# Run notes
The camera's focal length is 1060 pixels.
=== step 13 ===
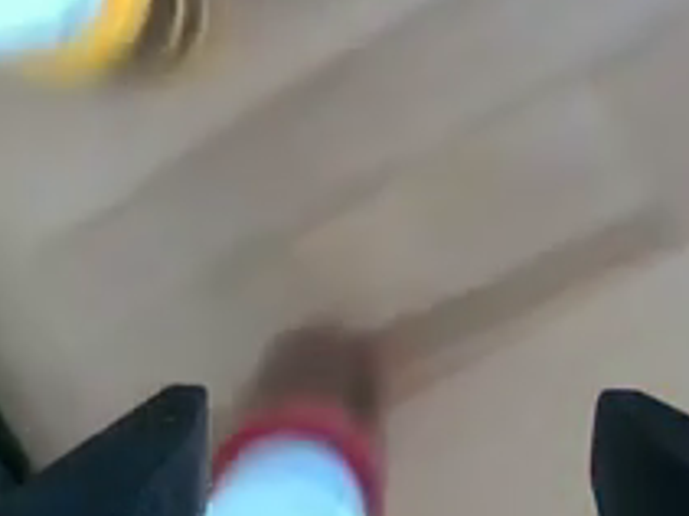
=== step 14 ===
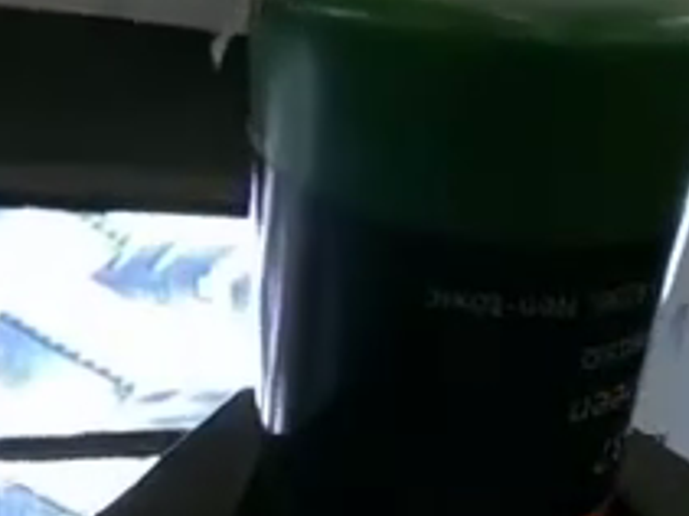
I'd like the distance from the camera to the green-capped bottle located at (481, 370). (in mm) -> 67
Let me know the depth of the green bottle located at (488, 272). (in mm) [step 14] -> 65
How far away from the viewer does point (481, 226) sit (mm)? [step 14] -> 64
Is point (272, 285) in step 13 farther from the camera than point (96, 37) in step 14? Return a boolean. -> False
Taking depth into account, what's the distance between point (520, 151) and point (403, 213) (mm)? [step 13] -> 31
